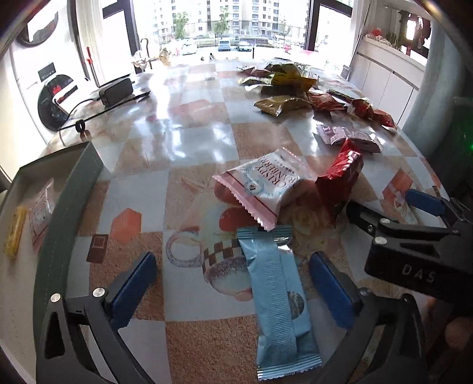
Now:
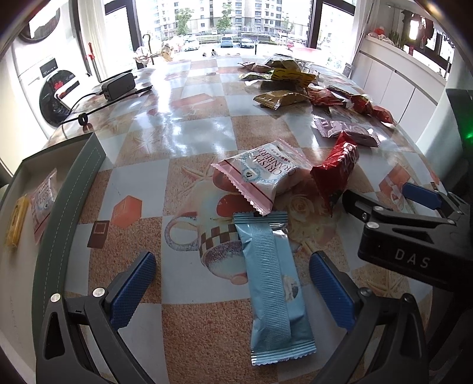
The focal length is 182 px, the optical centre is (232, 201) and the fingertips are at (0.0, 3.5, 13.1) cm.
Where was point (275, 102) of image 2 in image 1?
[276, 108]
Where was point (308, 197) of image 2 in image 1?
[312, 209]
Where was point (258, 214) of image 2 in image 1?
[263, 229]
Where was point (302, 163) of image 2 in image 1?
[306, 173]
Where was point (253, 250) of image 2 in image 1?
[258, 267]
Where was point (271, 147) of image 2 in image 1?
[275, 158]
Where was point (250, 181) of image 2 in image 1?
[253, 195]
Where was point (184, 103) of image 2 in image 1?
[183, 110]
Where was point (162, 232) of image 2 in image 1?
[163, 248]
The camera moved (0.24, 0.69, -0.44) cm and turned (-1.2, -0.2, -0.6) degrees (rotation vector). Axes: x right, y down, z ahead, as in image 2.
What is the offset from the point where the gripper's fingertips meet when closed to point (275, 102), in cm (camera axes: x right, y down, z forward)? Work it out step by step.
In image 1: (276, 108)
Lens distortion: too large to triangulate
Depth ≈ 20.1 cm
Right of the camera ≈ 5.5 cm
Down from the camera ≈ -12.5 cm
Offset = (right, down, depth) - fingertips = (5.5, -12.5, 20.1) - (0.0, 3.5, 13.1) = (5.5, -16.0, 7.0) cm
Is that point where the fingertips would close? no
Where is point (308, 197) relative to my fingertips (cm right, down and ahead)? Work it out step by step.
In image 1: (312, 209)
Lens distortion: small
Without the rotation = (312, 209) rotated by (1.2, 0.2, 0.6) degrees = (313, 206)
Shift in y = 206 - 197 = 9 px, too small to triangulate
Depth ≈ 13.6 cm
Right of the camera ≈ 6.1 cm
Down from the camera ≈ -0.3 cm
Offset = (right, down, depth) - fingertips = (6.1, -0.3, 13.6) - (0.0, 3.5, 13.1) = (6.1, -3.8, 0.5) cm
Is that point where the fingertips would close? no
